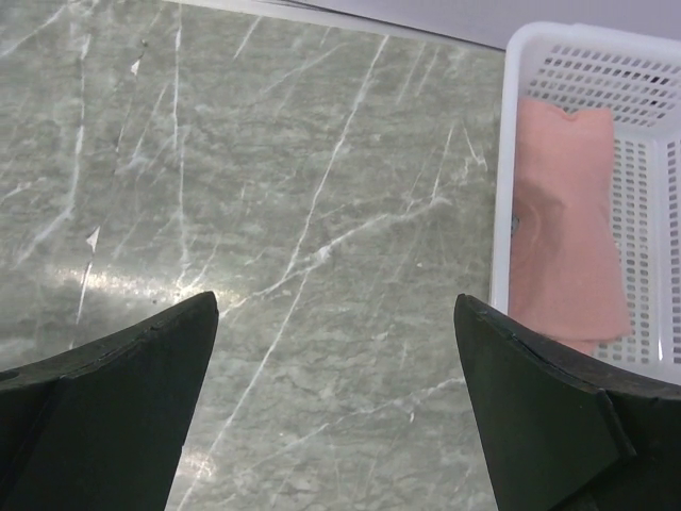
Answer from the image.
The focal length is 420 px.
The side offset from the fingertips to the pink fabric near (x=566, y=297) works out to 0.211 m right.
